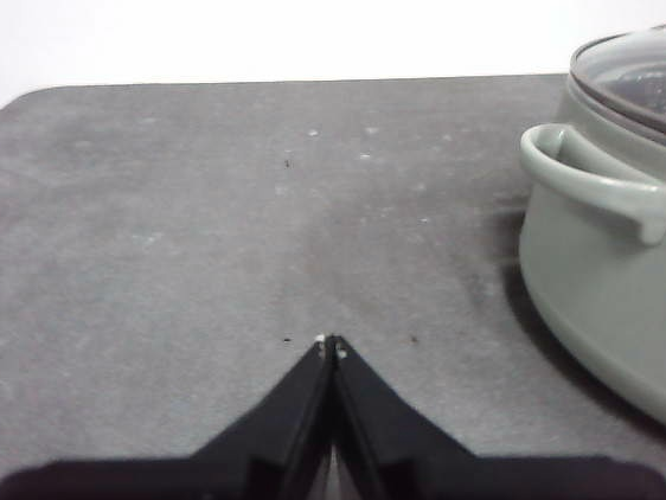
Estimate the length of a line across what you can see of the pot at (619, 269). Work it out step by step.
Real size ≈ 19.8 cm
Edge pixels: (610, 37), (610, 388)
Size in pixels = 388 - 37 = 351 px
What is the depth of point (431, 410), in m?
0.266
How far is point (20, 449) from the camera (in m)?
0.247
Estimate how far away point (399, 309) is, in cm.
33.0
